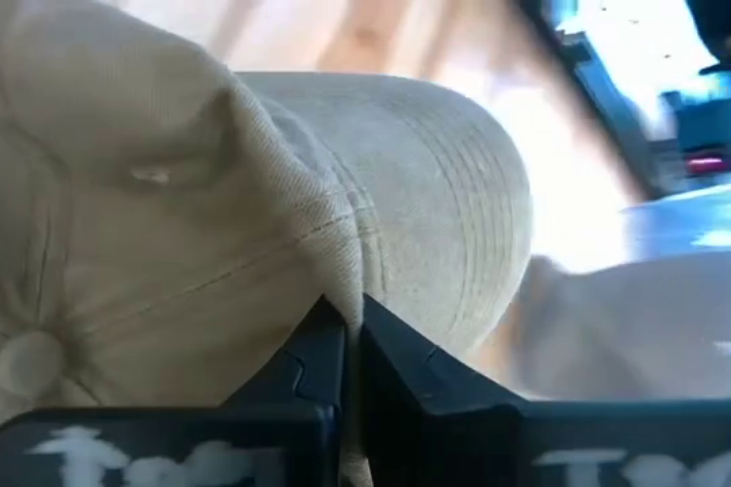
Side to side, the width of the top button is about 2.0 cm.
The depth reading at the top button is 13.6 cm.
